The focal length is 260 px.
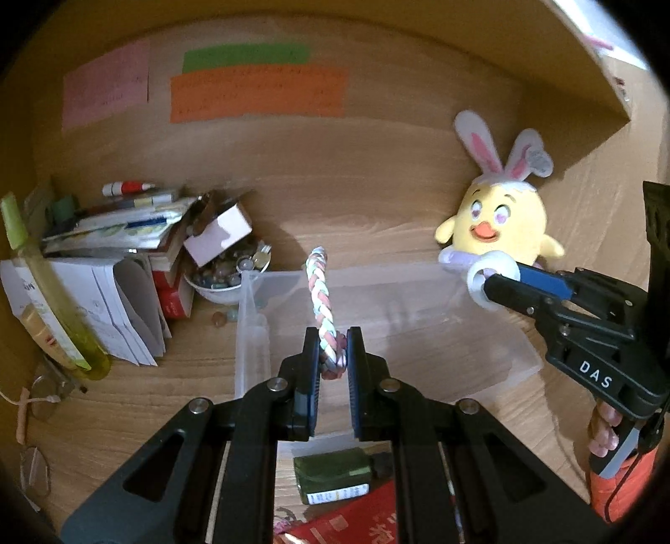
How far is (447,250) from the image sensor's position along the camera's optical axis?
372 mm

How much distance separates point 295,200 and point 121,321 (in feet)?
0.83

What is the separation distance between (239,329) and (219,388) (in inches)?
3.45

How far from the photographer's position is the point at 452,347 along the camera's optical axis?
0.28m

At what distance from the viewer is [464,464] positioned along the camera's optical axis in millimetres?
49

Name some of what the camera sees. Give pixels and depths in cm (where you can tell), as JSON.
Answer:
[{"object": "clear plastic bin", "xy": [419, 301]}, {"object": "green bottle", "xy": [335, 477], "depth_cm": 13.3}]

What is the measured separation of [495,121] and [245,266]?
43.8 centimetres

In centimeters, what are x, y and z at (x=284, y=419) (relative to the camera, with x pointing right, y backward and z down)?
(-1.6, -7.0, 4.6)

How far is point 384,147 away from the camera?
1.026 feet

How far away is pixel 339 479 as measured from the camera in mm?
131

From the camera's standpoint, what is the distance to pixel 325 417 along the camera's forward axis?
0.674ft

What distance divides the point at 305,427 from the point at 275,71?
0.32 m

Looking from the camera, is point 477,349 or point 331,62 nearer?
point 331,62

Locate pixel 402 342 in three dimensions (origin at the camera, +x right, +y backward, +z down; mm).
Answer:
(78, -281, 83)

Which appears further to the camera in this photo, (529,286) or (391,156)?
(391,156)

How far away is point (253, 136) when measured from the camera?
0.26m

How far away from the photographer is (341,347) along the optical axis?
4.46 inches

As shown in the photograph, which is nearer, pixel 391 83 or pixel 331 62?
pixel 331 62
